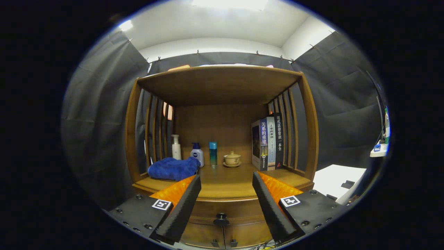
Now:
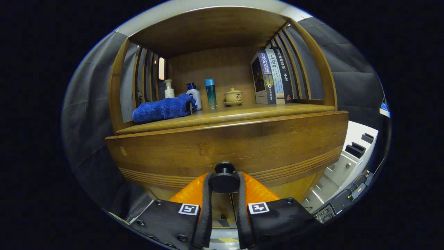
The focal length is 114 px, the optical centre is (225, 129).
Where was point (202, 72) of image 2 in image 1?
[207, 127]
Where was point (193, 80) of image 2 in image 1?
[198, 134]
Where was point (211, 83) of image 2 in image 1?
[214, 147]
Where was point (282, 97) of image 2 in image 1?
[273, 165]
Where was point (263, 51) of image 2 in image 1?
[264, 120]
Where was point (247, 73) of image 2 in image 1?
[247, 134]
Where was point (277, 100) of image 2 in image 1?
[268, 167]
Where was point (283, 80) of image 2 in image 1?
[276, 150]
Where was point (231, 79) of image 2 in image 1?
[232, 139]
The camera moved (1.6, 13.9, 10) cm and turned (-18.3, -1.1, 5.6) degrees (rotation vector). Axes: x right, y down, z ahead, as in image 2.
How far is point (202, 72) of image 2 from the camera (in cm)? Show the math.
Match in image 1: (207, 127)
Lens distortion: too large to triangulate
Depth by eye ≈ 48.9 cm
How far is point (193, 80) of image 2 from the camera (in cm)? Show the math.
Match in image 1: (198, 134)
Lens distortion: too large to triangulate
Depth by eye ≈ 50.0 cm
